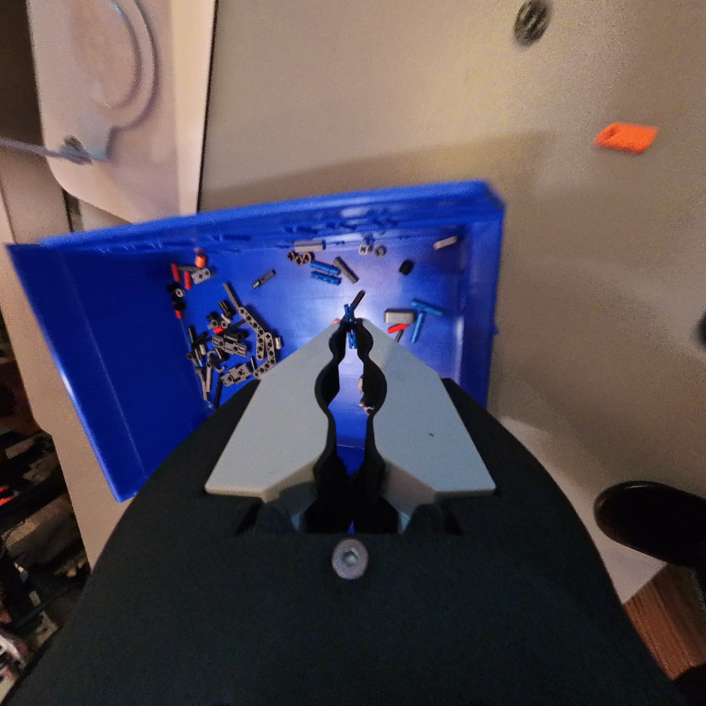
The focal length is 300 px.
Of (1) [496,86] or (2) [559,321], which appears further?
(2) [559,321]

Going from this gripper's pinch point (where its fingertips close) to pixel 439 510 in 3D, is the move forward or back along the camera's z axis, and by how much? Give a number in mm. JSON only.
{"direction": "back", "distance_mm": 92}

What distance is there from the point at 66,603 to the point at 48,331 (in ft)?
8.217

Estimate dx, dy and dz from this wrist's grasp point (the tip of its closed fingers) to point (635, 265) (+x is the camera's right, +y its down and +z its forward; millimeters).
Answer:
(165, -36, 22)

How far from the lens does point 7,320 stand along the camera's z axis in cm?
39.6

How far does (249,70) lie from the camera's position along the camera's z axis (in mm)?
201

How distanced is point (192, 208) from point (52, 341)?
5.58 inches

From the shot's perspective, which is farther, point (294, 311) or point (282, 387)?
point (294, 311)

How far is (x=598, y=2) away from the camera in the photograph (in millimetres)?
143

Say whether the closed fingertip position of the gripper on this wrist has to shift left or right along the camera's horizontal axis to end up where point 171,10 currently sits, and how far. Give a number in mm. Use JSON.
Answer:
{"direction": "left", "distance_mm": 122}

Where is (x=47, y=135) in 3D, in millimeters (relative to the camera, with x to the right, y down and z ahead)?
(-272, -194, 265)

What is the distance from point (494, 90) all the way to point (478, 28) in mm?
31

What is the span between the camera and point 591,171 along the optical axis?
0.165 meters

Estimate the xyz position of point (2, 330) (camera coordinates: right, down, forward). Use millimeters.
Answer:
(-2045, -132, 1727)

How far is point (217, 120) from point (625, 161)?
0.864 ft

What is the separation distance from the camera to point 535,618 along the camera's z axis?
4.3cm

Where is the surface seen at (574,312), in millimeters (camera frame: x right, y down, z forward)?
(143, -26, 191)

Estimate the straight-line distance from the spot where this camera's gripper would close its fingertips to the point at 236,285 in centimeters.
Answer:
15.6

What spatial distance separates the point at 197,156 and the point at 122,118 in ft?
0.222

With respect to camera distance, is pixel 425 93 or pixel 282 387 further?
pixel 425 93

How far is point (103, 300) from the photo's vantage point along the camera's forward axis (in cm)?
23.4

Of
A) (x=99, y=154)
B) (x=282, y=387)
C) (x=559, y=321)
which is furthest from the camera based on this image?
(x=99, y=154)

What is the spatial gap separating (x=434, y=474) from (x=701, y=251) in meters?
0.214

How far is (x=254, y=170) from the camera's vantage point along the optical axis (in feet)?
0.735

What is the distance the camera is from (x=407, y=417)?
0.081 m

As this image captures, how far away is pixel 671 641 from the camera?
30.4cm

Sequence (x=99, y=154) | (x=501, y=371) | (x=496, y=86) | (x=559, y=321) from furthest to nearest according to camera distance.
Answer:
1. (x=99, y=154)
2. (x=501, y=371)
3. (x=559, y=321)
4. (x=496, y=86)
